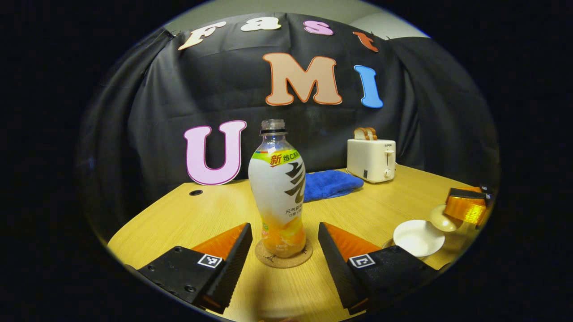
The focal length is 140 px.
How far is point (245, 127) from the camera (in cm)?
54.3
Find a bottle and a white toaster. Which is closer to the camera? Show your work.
Bottle: pixel (277, 171), depth ~ 11.7 cm
White toaster: pixel (370, 161), depth ~ 40.8 cm
Compare the depths: 11.7 < 40.8
Closer: bottle
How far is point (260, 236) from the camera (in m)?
0.23
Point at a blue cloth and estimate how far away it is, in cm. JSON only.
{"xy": [331, 184], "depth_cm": 39.5}
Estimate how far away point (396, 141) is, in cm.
63.8
